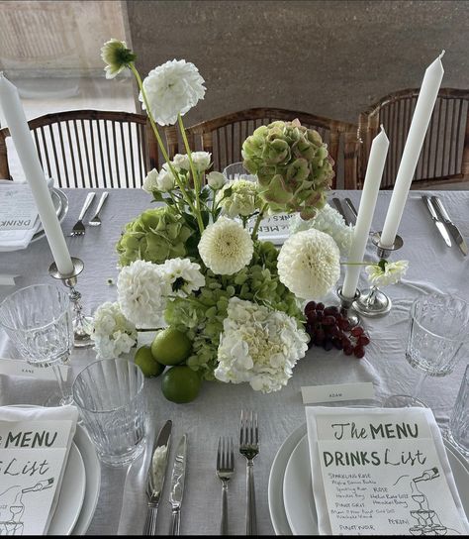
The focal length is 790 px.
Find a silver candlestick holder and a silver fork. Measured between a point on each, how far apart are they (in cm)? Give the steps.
Silver candlestick holder: at (75, 299), depth ≈ 102.7 cm
Silver fork: at (250, 456), depth ≈ 88.7 cm
Difference in the image plane ≈ 28.3 cm
Depth difference = 102.7 − 88.7 = 14.0 cm
Straight-line distance = √(difference in the image plane² + depth difference²) = √(28.3² + 14.0²) = 31.6 cm
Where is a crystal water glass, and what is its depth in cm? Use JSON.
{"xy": [113, 408], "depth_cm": 89.9}
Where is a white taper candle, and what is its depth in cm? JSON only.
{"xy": [412, 150], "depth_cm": 99.2}
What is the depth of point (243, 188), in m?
0.880
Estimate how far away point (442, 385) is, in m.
0.968
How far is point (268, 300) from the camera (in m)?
0.888
